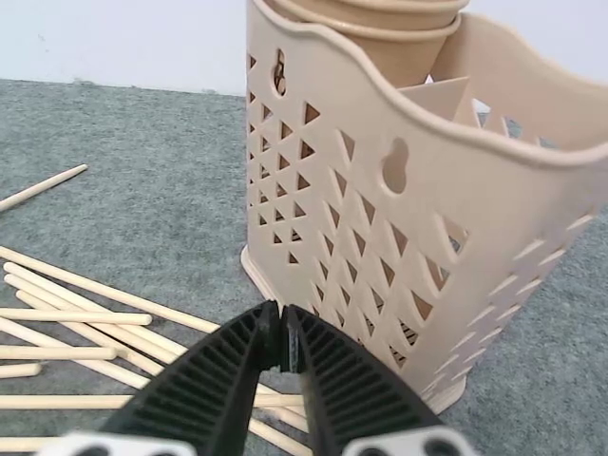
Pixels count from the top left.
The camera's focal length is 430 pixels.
how far away is the point at (x=476, y=102) from the camera in this shot
Reply in plain English.
=> The point at (x=476, y=102) sits 7.0 inches from the camera.
Range to the pale wooden chopsticks at (x=76, y=313)? Reply in plain English.
=> The pale wooden chopsticks at (x=76, y=313) lies at roughly 8.5 inches from the camera.
From the camera, how far is the point at (x=328, y=22)? Reply in plain English.
=> The distance between the lens and the point at (x=328, y=22) is 5.5 inches.
Taking 10 inches as the threshold, is the basket wall at (x=380, y=219) beyond it from the camera?
=> no
